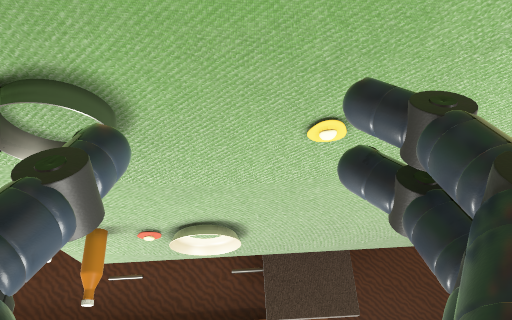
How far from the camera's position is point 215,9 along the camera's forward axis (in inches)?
23.51

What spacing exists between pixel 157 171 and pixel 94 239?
1.639ft

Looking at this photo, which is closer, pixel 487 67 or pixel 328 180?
pixel 487 67

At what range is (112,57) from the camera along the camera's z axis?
0.673 metres

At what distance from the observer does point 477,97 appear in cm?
83.0

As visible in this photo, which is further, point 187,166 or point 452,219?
point 187,166

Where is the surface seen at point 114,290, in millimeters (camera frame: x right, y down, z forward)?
(-809, 746, 2312)

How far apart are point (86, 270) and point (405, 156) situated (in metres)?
1.397

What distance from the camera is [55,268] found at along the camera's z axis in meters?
2.375

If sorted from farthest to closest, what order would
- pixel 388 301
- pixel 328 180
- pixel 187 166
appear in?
pixel 388 301, pixel 328 180, pixel 187 166

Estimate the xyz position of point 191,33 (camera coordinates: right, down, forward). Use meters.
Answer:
(-0.101, -0.199, 0.636)

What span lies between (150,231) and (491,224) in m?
1.440

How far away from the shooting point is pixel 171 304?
227.3cm

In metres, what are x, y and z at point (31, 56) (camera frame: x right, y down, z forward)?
(-0.367, -0.169, 0.661)

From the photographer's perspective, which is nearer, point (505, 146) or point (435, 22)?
point (505, 146)

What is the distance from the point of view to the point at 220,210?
4.286ft

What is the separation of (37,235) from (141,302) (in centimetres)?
240.4

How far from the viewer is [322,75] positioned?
2.436 feet

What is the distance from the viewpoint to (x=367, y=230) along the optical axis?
5.174 feet

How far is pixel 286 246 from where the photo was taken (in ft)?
5.614

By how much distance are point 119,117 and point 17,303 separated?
2.019 m

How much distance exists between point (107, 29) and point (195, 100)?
0.715 feet

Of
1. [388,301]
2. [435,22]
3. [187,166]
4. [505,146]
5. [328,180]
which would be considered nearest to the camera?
[505,146]
